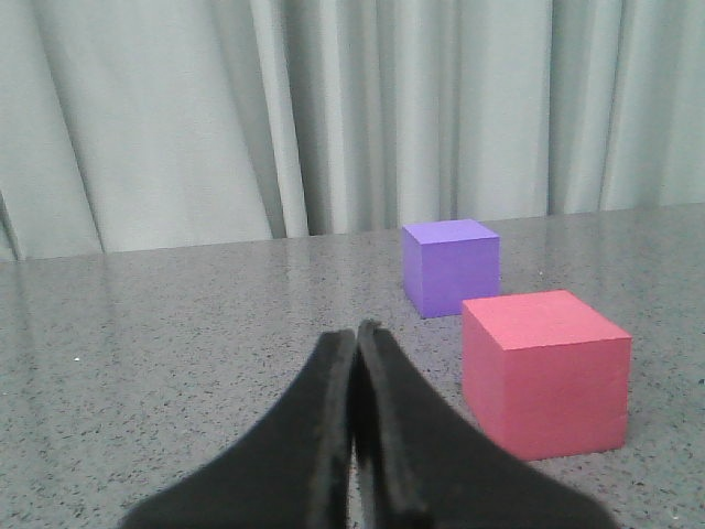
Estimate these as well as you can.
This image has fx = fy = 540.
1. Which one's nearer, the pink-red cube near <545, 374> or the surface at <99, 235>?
pink-red cube near <545, 374>
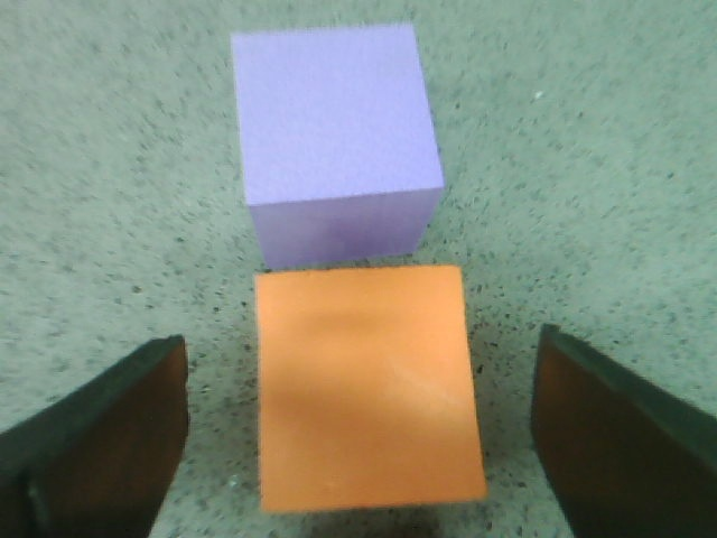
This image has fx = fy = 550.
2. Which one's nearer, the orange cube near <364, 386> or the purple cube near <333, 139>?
orange cube
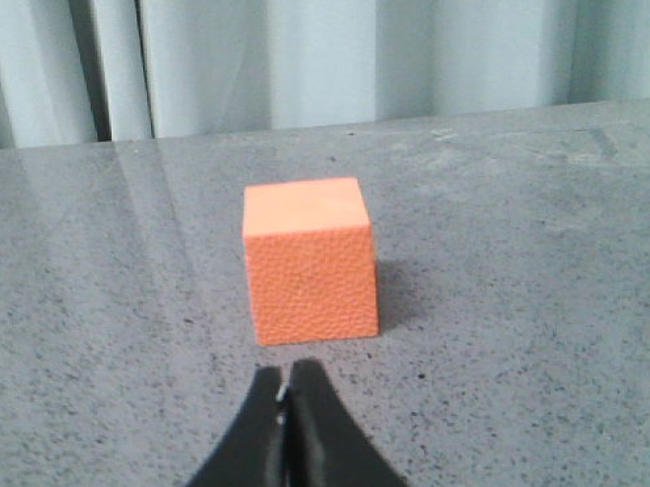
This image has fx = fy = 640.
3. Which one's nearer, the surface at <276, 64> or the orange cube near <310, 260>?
orange cube near <310, 260>
